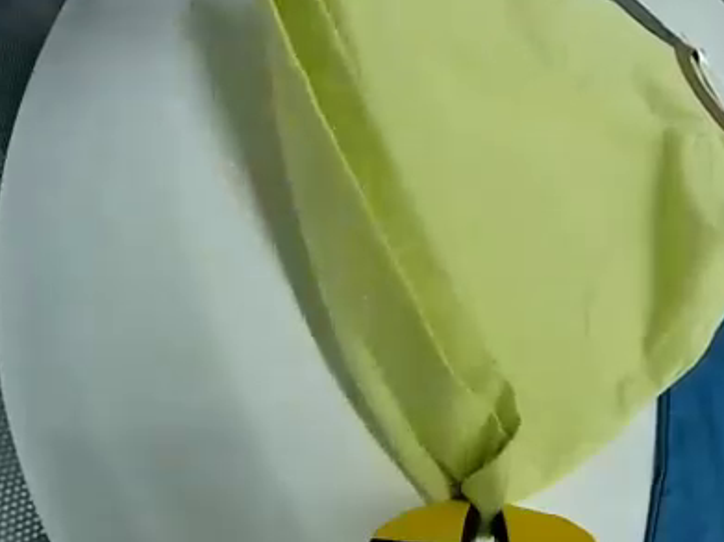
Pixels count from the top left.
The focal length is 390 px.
**Question:** How far from the camera would you say the spot at (x=254, y=293) is? (Unit: cm) Tell me briefly.
**Answer:** The depth is 12.2 cm.

**Question:** Please determine how far apart the spot at (x=254, y=293) and the spot at (x=554, y=317) are. (Unit: cm) Tell me briefly.
**Answer:** 10.4 cm or so.

**Question:** the spot at (x=630, y=221) vs the spot at (x=661, y=439), which is further away
Tell me briefly.
**Answer:** The spot at (x=630, y=221) sits farther back.

**Question:** Work out how far the spot at (x=554, y=317) is from the camera's viewpoint. (Unit: cm) Tell me briefly.
**Answer:** Looks like 12.8 cm.

**Question:** How far back from the lens is the spot at (x=532, y=330)? (Unit: cm) Tell me briefly.
**Answer:** About 12.5 cm.

**Question:** What's the z-distance of the spot at (x=423, y=359) from the camera? (Unit: cm) Tell me briefly.
**Answer:** 11.5 cm from the camera.

**Question:** Next, the distance between the spot at (x=630, y=221) and the spot at (x=532, y=330). (Unit: cm) Tell me briefly.
**Answer:** It comes to 7.9 cm.

**Question:** I'd like the distance from the camera to the spot at (x=661, y=84). (Unit: cm) Tell me briefly.
**Answer:** Close to 19.3 cm.

